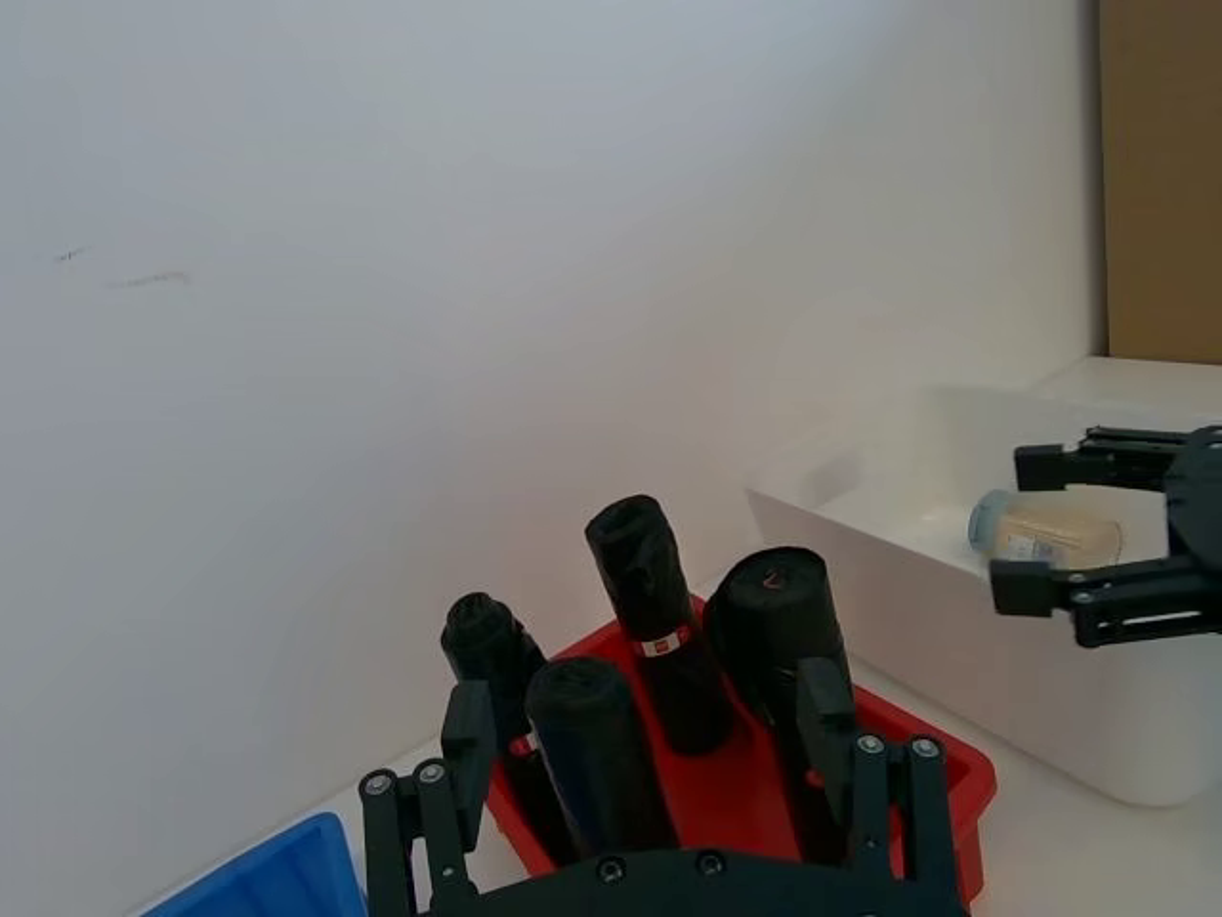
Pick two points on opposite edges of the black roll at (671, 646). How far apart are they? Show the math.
Physical size ≈ 15.9 cm
Edge pixels: (617, 503), (711, 750)
Size in pixels = √((711 − 617)² + (750 − 503)²) = 264 px
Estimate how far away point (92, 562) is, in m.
0.42
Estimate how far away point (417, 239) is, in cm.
47.9
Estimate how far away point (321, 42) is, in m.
0.43
